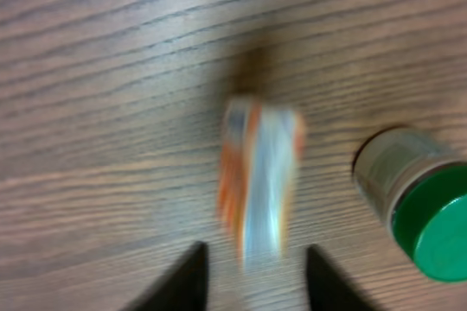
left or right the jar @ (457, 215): right
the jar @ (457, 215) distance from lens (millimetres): 143
